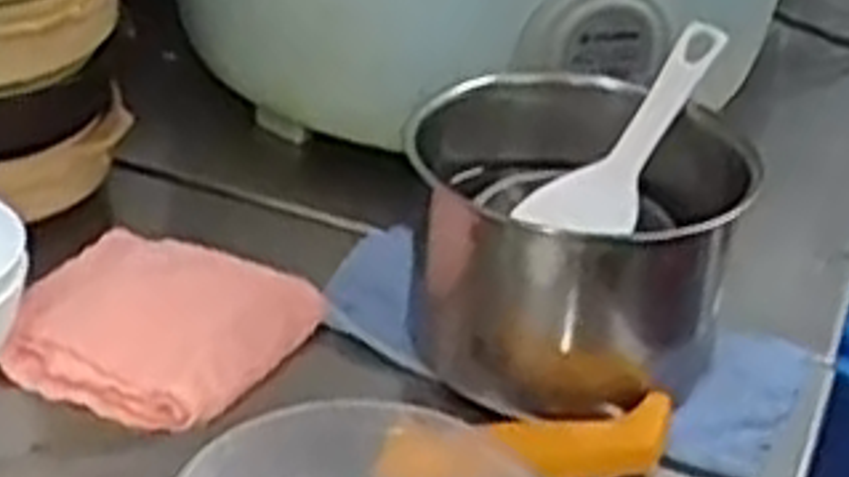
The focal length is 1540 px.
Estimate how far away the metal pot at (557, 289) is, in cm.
80.4
